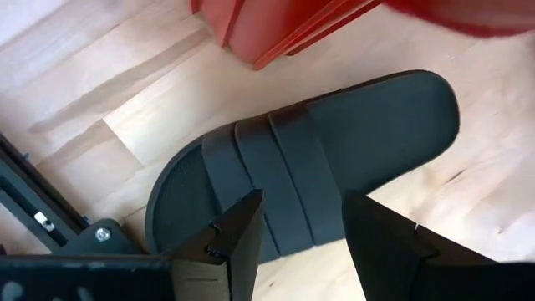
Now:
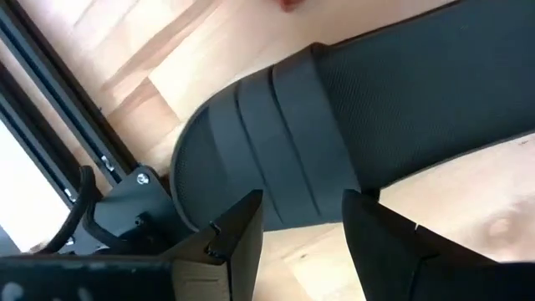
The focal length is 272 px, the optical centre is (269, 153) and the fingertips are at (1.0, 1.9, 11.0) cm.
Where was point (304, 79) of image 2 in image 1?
[299, 126]
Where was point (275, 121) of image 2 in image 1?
[274, 159]
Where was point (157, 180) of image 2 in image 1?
[121, 232]
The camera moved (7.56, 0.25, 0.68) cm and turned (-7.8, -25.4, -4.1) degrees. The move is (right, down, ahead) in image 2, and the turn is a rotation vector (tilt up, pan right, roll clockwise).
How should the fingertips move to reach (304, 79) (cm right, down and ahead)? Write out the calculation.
Same point in image 1: (299, 126)
Lens distortion: small
Corrected for the turn = (299, 126) rotated by (7.8, 25.4, 4.1) degrees = (444, 87)
Parallax in x = 444 - 304 = 140 px
Pixels from centre = 444 - 269 = 175 px
Depth = (focal length * move right - pixels from centre * move ahead) / parallax = (272 * 7.56 - 175 * 0.68) / 140 = (2056.32 - 119) / 140 = 1937.32 / 140 = 13.8 cm
Right of the camera = (x - centre x) * depth / focal length = (304 - 269) * 13.8 / 272 = 1.8 cm
Down from the camera = (y - centre y) * depth / focal length = (79 - 153) * 13.8 / 272 = -3.8 cm
From the fingertips = (right, down, depth) - fingertips = (1.8, -3.8, 13.8) - (1.0, 1.9, 11.0) = (0.8, -5.7, 2.8) cm
Between the fingers? no
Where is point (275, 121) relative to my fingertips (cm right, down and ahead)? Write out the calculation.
Same point in image 1: (274, 159)
Lens distortion: small
Corrected for the turn = (274, 159) rotated by (7.8, 25.4, 4.1) degrees = (406, 125)
Parallax in x = 406 - 275 = 131 px
Pixels from centre = 406 - 269 = 137 px
Depth = (focal length * move right - pixels from centre * move ahead) / parallax = (272 * 7.56 - 137 * 0.68) / 131 = (2056.32 - 93.16) / 131 = 1963.16 / 131 = 15.0 cm
Right of the camera = (x - centre x) * depth / focal length = (275 - 269) * 15.0 / 272 = 0.3 cm
Down from the camera = (y - centre y) * depth / focal length = (121 - 153) * 15.0 / 272 = -1.8 cm
From the fingertips = (right, down, depth) - fingertips = (0.3, -1.8, 15.0) - (1.0, 1.9, 11.0) = (-0.7, -3.7, 4.0) cm
Between the fingers? no
